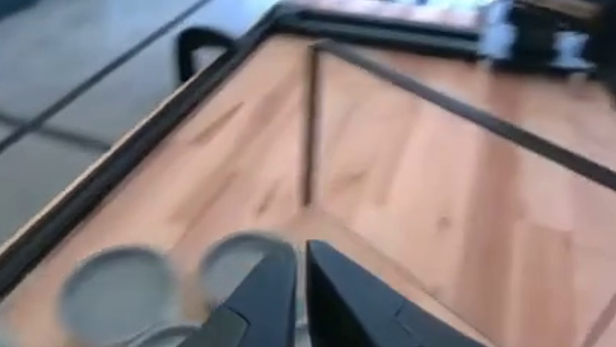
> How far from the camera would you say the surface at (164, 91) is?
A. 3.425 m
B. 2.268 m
B
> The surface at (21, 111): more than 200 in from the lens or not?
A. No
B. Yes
A
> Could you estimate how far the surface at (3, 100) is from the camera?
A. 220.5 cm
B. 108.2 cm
A
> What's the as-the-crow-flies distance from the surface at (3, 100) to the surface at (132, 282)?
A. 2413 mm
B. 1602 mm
A
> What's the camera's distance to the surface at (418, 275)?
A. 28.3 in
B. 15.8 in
B
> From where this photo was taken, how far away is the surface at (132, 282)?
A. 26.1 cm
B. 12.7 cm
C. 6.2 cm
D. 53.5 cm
A
